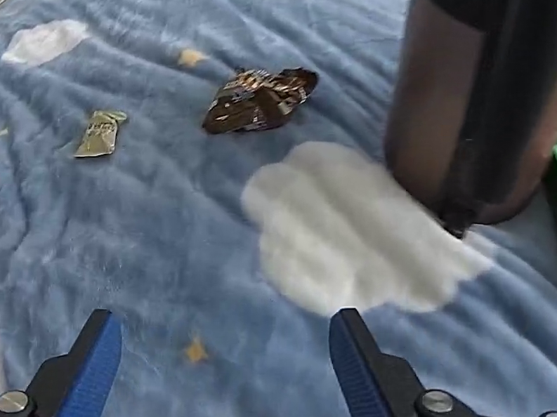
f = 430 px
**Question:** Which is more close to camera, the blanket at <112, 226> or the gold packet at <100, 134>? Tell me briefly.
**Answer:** The blanket is in front.

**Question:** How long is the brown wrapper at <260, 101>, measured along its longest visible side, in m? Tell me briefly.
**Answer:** 0.083 meters.

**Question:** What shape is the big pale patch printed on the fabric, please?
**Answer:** It is shaped like a fluffy cloud.

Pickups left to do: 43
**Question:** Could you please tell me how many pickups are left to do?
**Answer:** There are 43 pickups left to do.

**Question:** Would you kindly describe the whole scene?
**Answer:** A soft, rumpled fabric printed with clouds and stars fills the view, with a shiny crumpled wrapper and a small gold packet lying on it. A dark, brownish cylindrical object is at the upper right. The two fingers of a gripper reach in from the bottom edge.

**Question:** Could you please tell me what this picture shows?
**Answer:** It shows a gripper's two fingers over a soft patterned fabric with a crumpled brown wrapper, a small gold packet and a dark cylindrical object on it.

